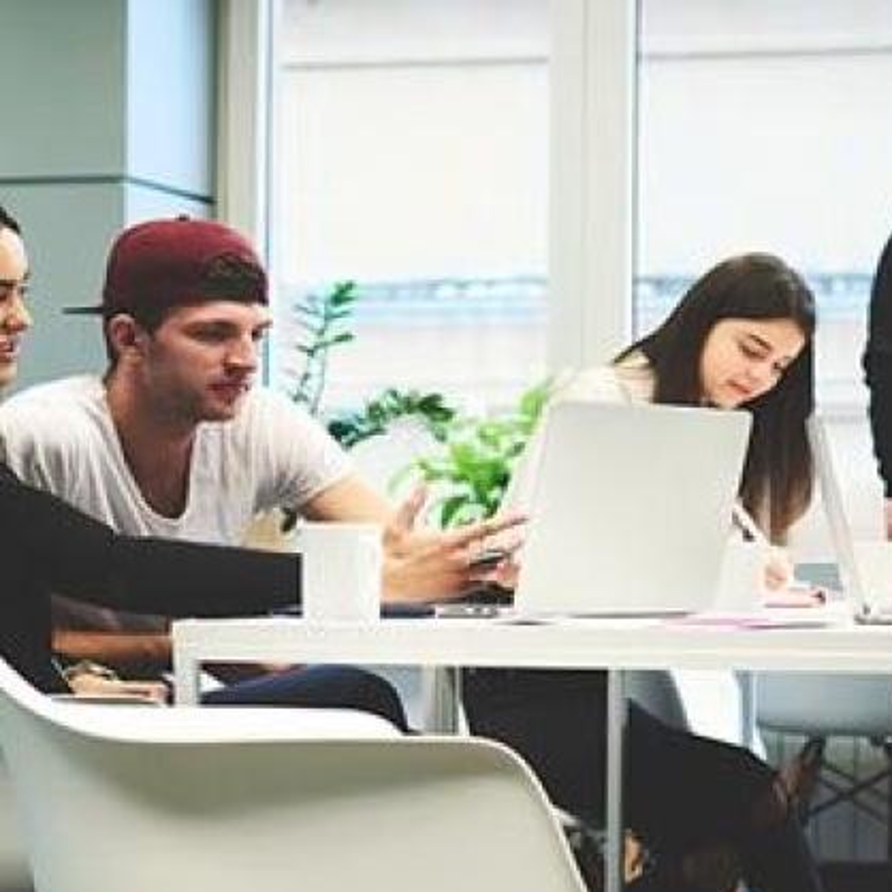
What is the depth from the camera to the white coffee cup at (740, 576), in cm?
435.1
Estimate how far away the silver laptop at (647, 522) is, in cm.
378.9
